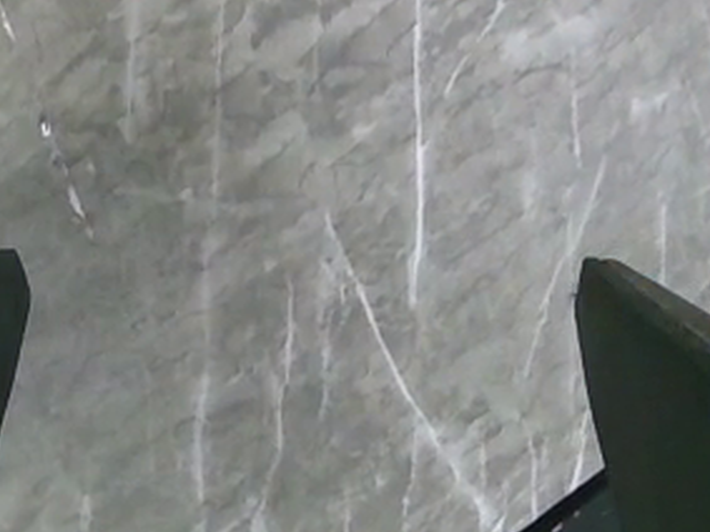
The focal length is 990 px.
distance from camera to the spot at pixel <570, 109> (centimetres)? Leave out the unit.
38.6
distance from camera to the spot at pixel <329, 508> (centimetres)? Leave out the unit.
34.6
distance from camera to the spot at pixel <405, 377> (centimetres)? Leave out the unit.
35.7
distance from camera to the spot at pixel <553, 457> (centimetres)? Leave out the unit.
39.8
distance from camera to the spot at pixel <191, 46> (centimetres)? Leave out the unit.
30.2
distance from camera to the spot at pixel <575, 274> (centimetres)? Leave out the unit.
39.5
